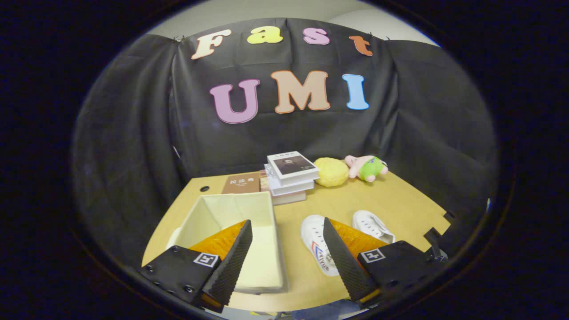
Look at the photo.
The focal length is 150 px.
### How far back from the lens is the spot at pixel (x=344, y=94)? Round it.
76cm

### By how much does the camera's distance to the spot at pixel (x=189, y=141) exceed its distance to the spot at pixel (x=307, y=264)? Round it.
48cm

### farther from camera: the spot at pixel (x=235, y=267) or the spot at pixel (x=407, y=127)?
the spot at pixel (x=407, y=127)

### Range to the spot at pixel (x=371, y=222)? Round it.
34cm

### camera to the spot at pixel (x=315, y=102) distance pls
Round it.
78cm

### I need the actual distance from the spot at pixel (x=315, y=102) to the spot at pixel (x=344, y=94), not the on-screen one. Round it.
21cm

